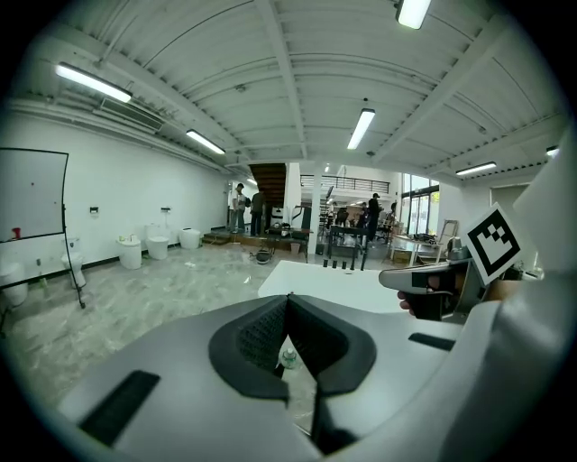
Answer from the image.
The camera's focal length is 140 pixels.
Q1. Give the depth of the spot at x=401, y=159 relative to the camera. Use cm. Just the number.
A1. 307.9

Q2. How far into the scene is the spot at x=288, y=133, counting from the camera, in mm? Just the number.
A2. 2748

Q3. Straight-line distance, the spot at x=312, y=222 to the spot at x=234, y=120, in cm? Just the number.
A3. 319.0

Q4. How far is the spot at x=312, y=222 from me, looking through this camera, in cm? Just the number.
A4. 392.9

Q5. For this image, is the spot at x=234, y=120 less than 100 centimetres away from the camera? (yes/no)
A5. No.

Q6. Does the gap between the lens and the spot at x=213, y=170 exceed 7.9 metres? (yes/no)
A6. No.

